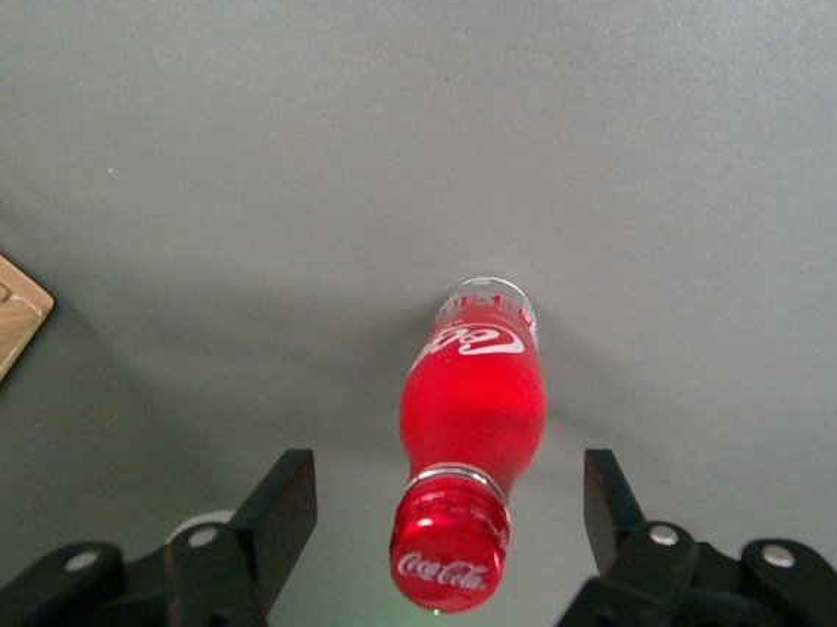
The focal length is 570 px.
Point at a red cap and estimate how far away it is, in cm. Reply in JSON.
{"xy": [452, 523], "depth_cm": 12.8}
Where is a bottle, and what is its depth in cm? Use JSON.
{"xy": [472, 412], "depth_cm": 17.1}
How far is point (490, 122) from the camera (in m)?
0.284
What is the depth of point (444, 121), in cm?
28.6
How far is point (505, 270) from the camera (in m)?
0.300
